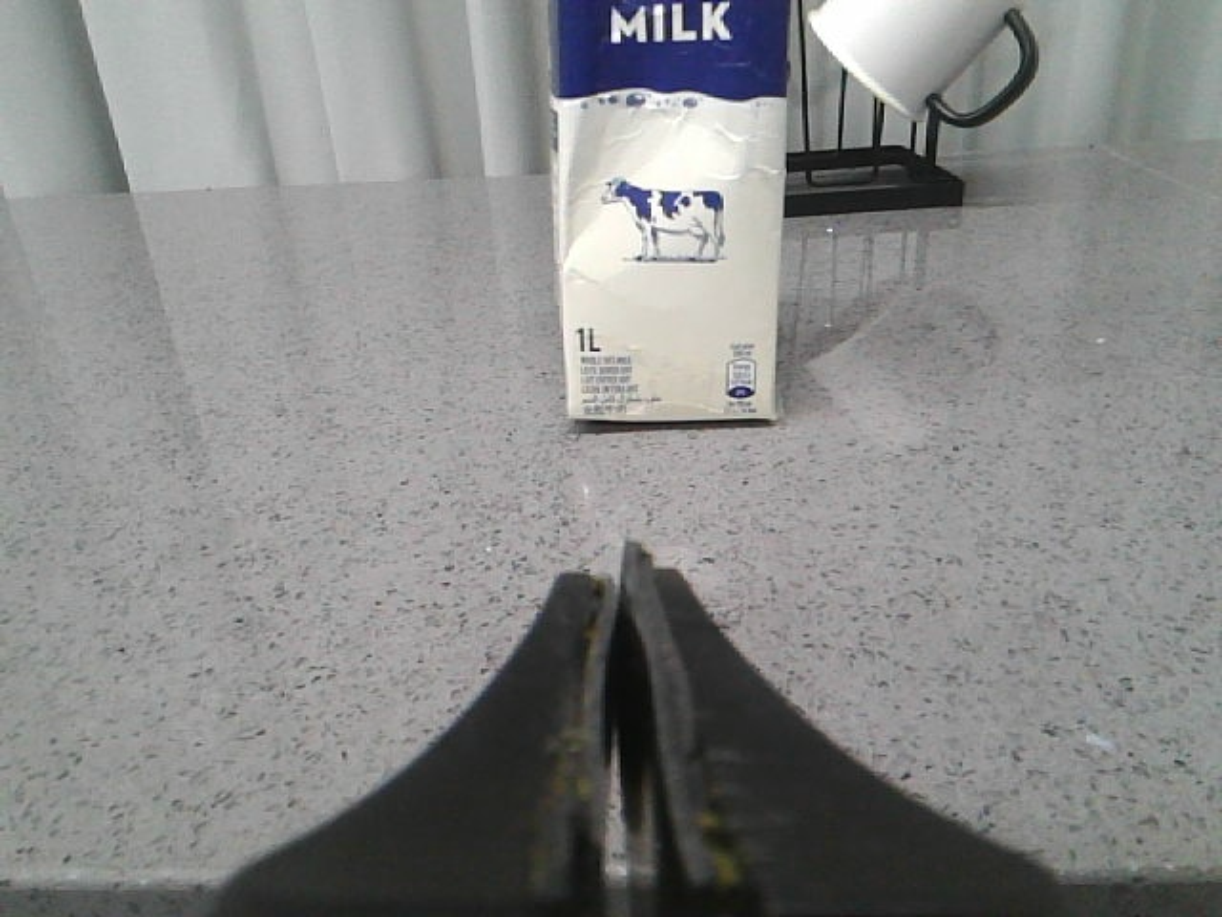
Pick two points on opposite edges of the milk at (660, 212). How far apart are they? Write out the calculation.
Physical size ≈ 7.3 cm
Edge pixels: (554, 212), (783, 212)
Size in the image = 783 - 554 = 229 px
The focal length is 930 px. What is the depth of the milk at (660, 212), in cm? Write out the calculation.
Distance = focal length × physical size / size in the image = 930 × 7.3 / 229 = 29.6 cm
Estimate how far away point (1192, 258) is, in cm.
46.5
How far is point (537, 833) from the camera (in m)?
0.06
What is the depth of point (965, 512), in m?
0.27
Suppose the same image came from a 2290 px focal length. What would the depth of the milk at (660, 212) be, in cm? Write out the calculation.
Distance = focal length × physical size / size in the image = 2290 × 7.3 / 229 = 73.0 cm
